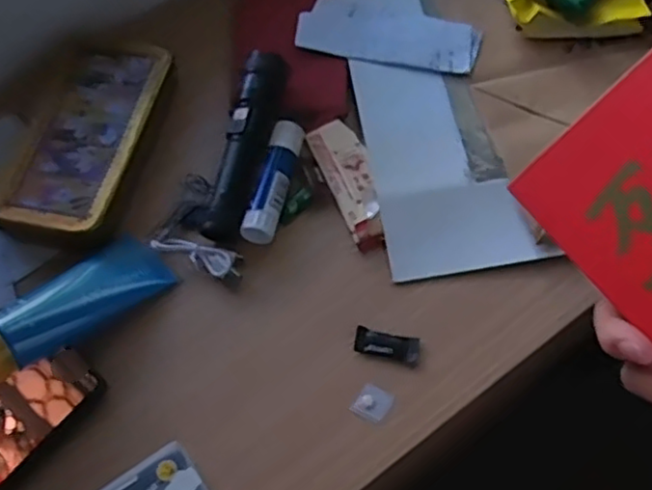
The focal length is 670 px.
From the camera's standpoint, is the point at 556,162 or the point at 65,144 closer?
the point at 556,162

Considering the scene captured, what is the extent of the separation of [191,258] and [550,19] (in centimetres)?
35.0

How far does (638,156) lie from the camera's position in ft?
0.941

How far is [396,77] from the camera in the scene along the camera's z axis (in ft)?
1.791

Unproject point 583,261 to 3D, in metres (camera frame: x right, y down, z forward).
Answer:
(0.115, 0.008, 0.297)

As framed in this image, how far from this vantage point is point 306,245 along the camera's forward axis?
49.0cm

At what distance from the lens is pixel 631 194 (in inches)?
11.30

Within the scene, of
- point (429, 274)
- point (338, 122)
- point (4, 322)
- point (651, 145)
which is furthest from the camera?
point (338, 122)

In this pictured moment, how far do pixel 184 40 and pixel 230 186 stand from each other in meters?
0.197

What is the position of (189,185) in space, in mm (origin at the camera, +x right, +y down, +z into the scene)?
(-105, -46, 511)

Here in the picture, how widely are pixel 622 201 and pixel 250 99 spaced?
29.9 centimetres

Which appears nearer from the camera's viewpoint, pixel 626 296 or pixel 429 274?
pixel 626 296

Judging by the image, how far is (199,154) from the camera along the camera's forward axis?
21.05 inches

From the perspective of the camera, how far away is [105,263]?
477 mm

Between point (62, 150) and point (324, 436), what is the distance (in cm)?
29.1

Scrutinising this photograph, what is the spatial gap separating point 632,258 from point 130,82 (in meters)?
0.407

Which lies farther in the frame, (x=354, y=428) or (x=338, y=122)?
(x=338, y=122)

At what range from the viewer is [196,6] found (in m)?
0.630

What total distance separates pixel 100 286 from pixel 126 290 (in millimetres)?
18

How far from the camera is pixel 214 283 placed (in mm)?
478

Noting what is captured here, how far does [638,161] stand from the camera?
28.7 cm

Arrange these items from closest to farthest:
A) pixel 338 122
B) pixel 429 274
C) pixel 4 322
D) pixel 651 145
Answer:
pixel 651 145
pixel 4 322
pixel 429 274
pixel 338 122

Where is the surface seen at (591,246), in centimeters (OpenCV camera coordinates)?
(11.8, 0.1, 29.5)
